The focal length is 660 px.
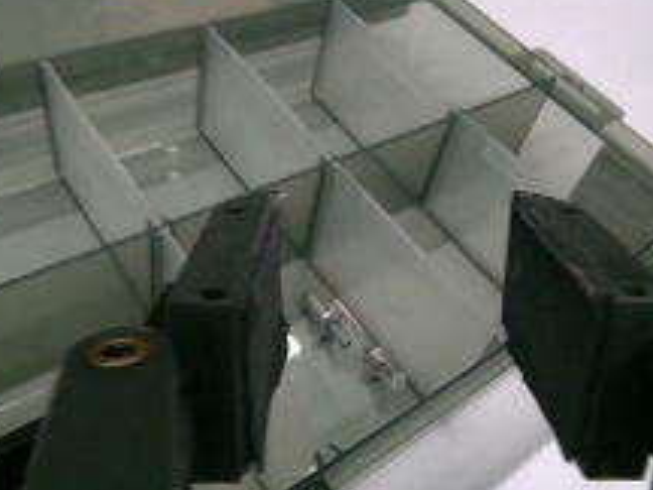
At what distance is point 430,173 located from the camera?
20.7 centimetres

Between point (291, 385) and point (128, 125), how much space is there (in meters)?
0.104

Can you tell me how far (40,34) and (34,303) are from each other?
0.474ft

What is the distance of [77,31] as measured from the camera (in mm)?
246

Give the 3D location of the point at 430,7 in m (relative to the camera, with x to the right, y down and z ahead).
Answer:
(0.039, -0.088, 0.242)

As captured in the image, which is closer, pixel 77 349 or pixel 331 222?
pixel 77 349

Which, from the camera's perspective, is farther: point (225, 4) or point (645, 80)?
point (645, 80)

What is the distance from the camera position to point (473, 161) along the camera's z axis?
0.194 metres

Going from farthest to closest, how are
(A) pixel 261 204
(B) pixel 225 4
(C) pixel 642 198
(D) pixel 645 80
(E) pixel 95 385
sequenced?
1. (D) pixel 645 80
2. (B) pixel 225 4
3. (C) pixel 642 198
4. (A) pixel 261 204
5. (E) pixel 95 385

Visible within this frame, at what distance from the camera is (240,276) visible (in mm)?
81

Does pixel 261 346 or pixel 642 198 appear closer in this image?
pixel 261 346

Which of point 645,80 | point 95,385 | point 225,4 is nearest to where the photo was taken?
point 95,385

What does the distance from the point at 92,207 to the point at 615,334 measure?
148 mm

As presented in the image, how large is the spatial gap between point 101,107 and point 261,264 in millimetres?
152

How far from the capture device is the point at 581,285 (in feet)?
0.257

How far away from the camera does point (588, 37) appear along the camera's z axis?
1.069 ft

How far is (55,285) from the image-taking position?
136 mm

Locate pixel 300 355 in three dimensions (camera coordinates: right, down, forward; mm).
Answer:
(-7, 30, 176)

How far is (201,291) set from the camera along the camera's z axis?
3.07 inches

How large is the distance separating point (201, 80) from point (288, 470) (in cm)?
12.0

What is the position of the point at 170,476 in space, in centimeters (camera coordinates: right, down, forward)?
(-1.3, 2.0, 5.6)

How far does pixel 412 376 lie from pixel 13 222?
119 millimetres

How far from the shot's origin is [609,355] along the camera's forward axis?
75mm
